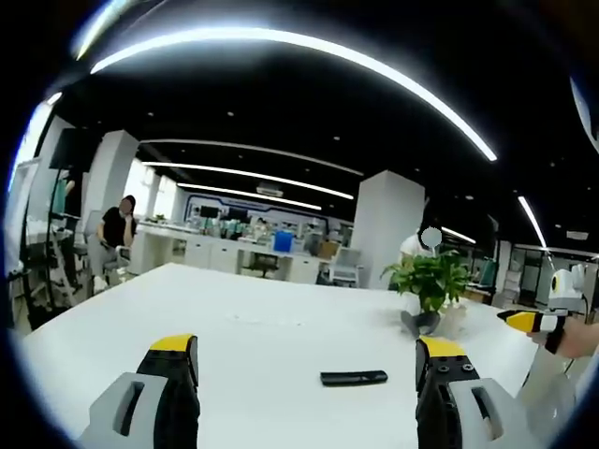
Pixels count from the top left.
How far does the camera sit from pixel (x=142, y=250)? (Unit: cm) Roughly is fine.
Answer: 201 centimeters
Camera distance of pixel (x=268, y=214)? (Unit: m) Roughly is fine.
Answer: 4.47 meters
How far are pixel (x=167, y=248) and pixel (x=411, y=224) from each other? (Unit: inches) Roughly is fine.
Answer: 159 inches
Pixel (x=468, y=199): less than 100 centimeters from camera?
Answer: No
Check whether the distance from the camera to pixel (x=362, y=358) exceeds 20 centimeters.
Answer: Yes
